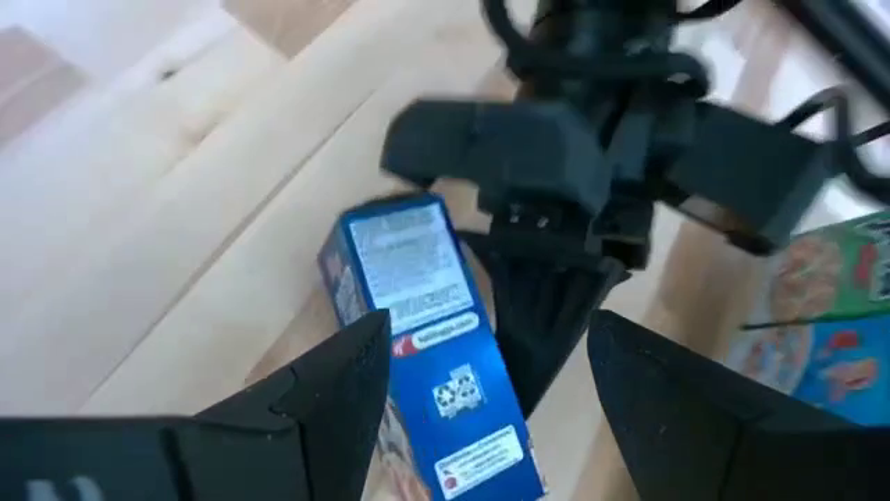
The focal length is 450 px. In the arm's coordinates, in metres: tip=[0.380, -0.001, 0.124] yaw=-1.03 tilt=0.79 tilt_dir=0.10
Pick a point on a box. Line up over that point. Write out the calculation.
Box: pixel (447, 362)
Where the gripper would land: (369, 368)
Error right in the image ≈ 0.009 m
Error up in the image ≈ -0.003 m
Image right, in the arm's axes = (cos(yaw), sin(yaw)) = (cos(-1.03), sin(-1.03)) = (0.515, -0.857)
Image up, in the arm's axes = (-sin(yaw), cos(yaw)) = (0.857, 0.515)
Move = error right × image right + error up × image up = 0.009 × (0.515, -0.857) + (-0.003) × (0.857, 0.515) = (0.002, -0.009) m
Goal = tip + move = (0.380, -0.001) + (0.002, -0.009) = (0.382, -0.010) m
Distance to move = √(0.002² + (-0.009)²) = 0.009 m
Lined up to begin with (within 0.02 m)? 0.009 < 0.02, so yes
